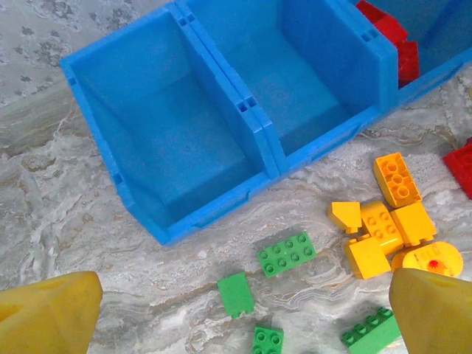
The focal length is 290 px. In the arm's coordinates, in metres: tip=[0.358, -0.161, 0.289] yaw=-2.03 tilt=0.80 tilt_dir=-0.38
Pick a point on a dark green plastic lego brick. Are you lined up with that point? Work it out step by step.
Dark green plastic lego brick: pixel (281, 257)
Where the gripper would land if lowered vertically: (263, 285)
Offset right in the picture ≈ 0.022 m
Offset up in the picture ≈ 0.030 m
Picture right, in the arm's axes = (cos(yaw), sin(yaw)) = (cos(-2.03), sin(-2.03)) = (-0.443, -0.896)
Picture up, in the arm's axes = (-sin(yaw), cos(yaw)) = (0.896, -0.443)
Move = offset right × picture right + offset up × picture up = 0.022 × (-0.443, -0.896) + 0.030 × (0.896, -0.443) = (0.017, -0.033) m
Goal = tip + move = (0.358, -0.161) + (0.017, -0.033) = (0.375, -0.194) m
Length of the move = √(0.017² + (-0.033)²) = 0.037 m
Lined up (within 0.02 m)? 0.037 ≥ 0.02, so no
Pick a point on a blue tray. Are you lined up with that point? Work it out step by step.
Blue tray: pixel (217, 71)
Where the gripper would land if lowered vertically: (263, 285)
Offset right in the picture ≈ -0.040 m
Offset up in the picture ≈ 0.212 m
Picture right, in the arm's axes = (cos(yaw), sin(yaw)) = (cos(-2.03), sin(-2.03)) = (-0.443, -0.896)
Picture up, in the arm's axes = (-sin(yaw), cos(yaw)) = (0.896, -0.443)
Move = offset right × picture right + offset up × picture up = -0.040 × (-0.443, -0.896) + 0.212 × (0.896, -0.443) = (0.208, -0.058) m
Goal = tip + move = (0.358, -0.161) + (0.208, -0.058) = (0.566, -0.219) m
Length of the move = √(0.208² + (-0.058)²) = 0.216 m
Lined up (within 0.02 m)? 0.216 ≥ 0.02, so no
